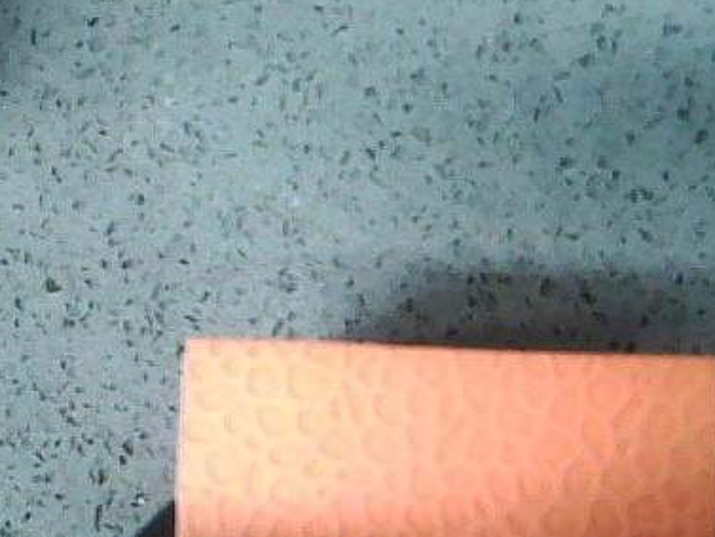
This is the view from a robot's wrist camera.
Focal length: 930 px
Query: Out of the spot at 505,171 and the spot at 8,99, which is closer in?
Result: spot at 505,171
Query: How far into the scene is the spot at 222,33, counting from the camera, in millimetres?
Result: 196
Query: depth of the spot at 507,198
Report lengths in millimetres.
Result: 175
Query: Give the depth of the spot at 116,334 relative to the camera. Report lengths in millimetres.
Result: 189
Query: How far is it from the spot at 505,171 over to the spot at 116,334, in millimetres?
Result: 83
